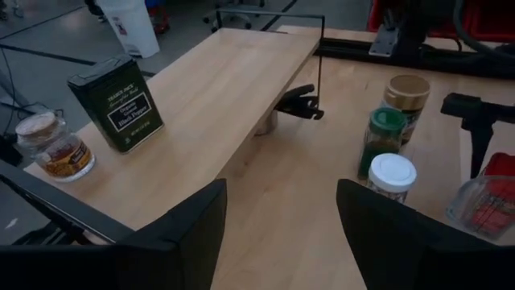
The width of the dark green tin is 6.1 cm.
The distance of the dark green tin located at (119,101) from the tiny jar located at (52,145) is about 6.9 cm.
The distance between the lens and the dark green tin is 24.5 cm.
